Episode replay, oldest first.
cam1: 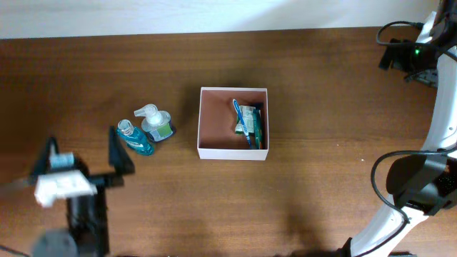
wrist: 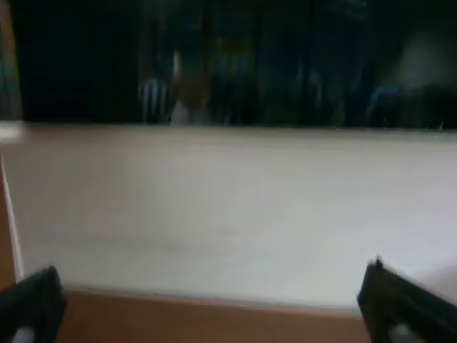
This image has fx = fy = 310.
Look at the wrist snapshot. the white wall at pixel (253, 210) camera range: 25.8 inches
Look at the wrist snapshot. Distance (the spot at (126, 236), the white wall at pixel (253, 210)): 11.6 inches
